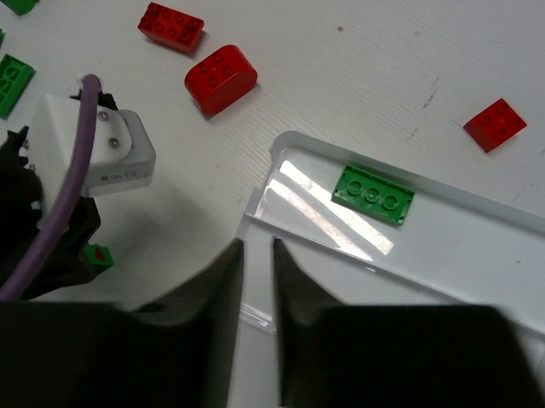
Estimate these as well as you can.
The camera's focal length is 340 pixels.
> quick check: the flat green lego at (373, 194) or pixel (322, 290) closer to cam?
pixel (322, 290)
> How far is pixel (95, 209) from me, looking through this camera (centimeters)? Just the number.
20.8
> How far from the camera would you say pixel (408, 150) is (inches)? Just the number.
12.1
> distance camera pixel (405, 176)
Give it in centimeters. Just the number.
28.1
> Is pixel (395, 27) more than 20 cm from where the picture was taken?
yep
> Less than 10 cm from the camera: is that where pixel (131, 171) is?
nope
